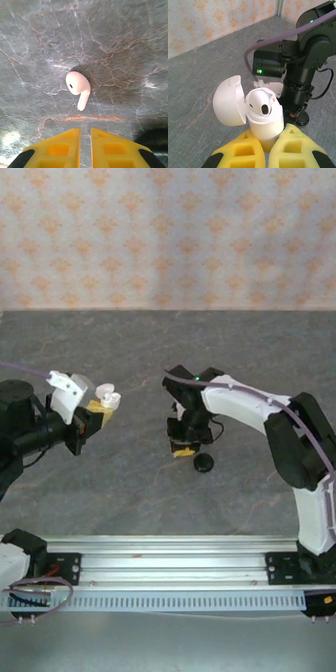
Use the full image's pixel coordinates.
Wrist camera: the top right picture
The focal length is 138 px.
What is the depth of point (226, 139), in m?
0.365
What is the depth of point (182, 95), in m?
0.442
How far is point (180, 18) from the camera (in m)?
0.513
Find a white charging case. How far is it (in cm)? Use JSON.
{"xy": [265, 122], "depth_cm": 7.2}
